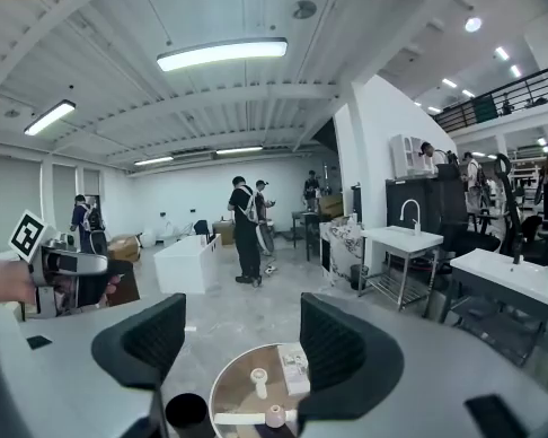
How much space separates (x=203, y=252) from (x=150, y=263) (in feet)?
7.066

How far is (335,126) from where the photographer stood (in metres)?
2.912

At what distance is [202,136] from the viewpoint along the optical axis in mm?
3673

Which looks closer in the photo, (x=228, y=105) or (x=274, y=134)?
(x=228, y=105)

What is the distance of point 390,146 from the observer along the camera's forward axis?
286.9 cm

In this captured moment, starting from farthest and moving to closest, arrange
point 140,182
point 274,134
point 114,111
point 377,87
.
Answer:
point 140,182 > point 274,134 > point 377,87 > point 114,111

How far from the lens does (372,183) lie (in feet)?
6.637

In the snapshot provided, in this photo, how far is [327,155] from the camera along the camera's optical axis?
18.164 feet

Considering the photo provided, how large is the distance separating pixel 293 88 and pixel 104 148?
178.09 inches

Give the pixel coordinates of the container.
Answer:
(275, 417)

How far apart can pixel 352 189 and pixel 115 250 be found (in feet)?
16.338

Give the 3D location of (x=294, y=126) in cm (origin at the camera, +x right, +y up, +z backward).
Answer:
(57.5, 227.0, -395.2)

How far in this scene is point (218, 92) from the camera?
2047mm

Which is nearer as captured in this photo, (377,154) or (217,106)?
(377,154)

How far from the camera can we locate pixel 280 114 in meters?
3.211

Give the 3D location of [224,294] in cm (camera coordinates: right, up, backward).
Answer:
(-65.2, -105.2, -219.6)

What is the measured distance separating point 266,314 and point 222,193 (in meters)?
4.024

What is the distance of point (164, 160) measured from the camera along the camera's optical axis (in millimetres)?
4213
